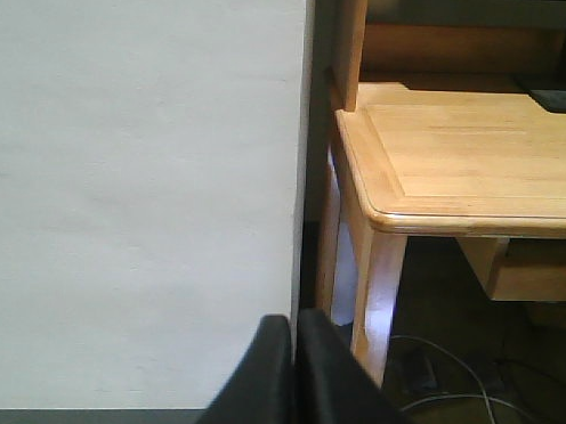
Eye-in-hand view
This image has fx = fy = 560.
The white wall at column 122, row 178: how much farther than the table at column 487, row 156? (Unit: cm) 16
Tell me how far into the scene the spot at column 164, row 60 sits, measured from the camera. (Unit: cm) 77
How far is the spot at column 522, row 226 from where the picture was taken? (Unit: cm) 52
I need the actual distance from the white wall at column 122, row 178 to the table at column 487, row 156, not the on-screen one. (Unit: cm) 52
